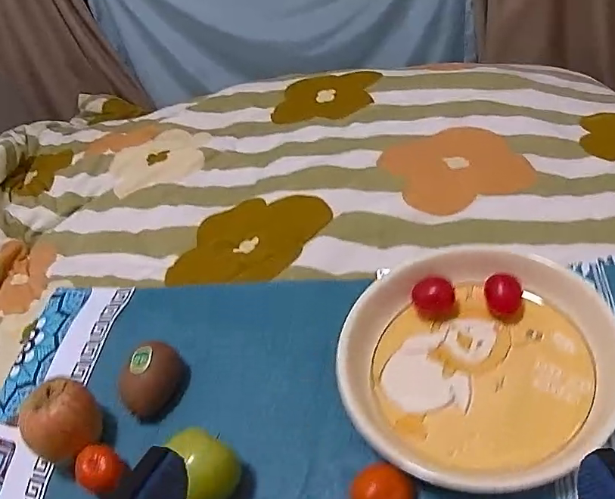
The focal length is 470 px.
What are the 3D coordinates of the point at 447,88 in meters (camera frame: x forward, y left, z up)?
(1.062, -0.327, 0.408)

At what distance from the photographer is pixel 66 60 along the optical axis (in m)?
1.563

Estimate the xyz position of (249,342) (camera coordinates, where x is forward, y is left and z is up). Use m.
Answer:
(0.383, 0.050, -0.077)

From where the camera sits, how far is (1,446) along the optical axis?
35.7 cm

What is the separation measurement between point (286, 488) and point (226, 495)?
42mm

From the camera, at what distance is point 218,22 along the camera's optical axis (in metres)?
1.487

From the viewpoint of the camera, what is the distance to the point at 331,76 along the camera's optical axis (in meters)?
1.233

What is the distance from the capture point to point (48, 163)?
48.87 inches

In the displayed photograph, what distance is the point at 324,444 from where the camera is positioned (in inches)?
11.59

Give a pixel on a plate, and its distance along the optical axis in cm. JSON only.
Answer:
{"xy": [610, 336], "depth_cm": 26.8}

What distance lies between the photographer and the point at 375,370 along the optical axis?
322 millimetres

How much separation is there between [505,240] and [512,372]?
42.1 cm

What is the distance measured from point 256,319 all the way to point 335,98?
2.867ft

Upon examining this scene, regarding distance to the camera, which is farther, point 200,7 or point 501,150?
point 200,7

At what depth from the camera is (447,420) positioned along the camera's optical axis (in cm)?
28.0

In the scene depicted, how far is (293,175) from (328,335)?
0.592 metres

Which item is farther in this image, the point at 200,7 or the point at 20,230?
the point at 200,7

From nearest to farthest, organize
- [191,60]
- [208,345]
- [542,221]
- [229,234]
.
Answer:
[208,345] → [542,221] → [229,234] → [191,60]
